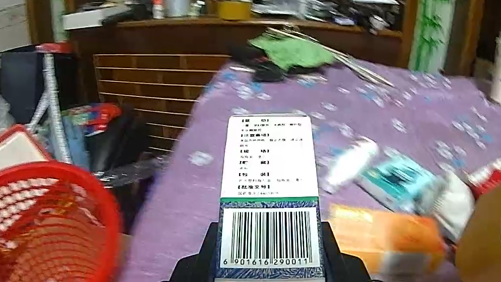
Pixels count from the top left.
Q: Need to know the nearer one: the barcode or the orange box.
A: The barcode is in front.
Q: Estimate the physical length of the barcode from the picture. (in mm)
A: Maybe 30 mm.
